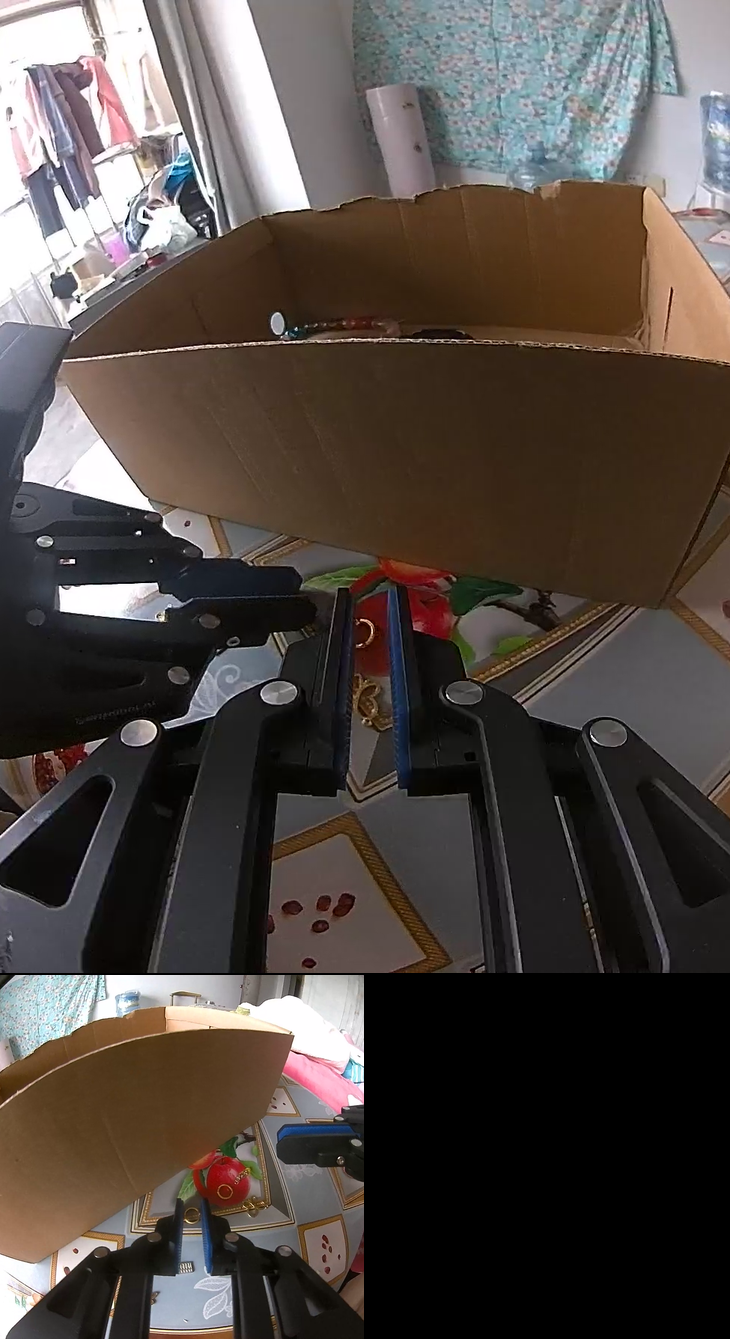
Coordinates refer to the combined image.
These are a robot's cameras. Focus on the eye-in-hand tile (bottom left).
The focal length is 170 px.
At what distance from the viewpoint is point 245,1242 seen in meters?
0.070

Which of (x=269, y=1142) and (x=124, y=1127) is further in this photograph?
(x=269, y=1142)

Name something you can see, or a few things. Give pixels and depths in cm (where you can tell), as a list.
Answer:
- gold ring (191, 1216)
- patterned bench (280, 1240): 10.8 cm

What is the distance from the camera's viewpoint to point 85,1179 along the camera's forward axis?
0.255 feet

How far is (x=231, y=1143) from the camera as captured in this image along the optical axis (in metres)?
0.167

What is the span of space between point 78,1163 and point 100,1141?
0.047 feet

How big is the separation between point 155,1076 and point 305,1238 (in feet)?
0.518

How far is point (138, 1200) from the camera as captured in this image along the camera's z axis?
0.132m

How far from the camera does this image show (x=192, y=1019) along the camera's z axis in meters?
0.187

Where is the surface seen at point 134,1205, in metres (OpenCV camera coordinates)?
(-0.038, 0.038, 0.129)

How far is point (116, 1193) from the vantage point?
0.105 meters

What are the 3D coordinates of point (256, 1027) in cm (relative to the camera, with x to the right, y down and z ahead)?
(7.5, -13.8, 12.9)

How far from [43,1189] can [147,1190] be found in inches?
3.21

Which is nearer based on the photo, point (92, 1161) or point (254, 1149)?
point (92, 1161)

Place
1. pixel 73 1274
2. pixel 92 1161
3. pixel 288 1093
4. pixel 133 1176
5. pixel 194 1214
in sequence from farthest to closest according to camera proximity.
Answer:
pixel 288 1093, pixel 194 1214, pixel 133 1176, pixel 92 1161, pixel 73 1274

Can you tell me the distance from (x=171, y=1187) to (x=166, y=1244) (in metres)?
0.069

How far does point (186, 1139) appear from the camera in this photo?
0.116 m

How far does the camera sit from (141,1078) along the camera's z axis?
2.40 inches
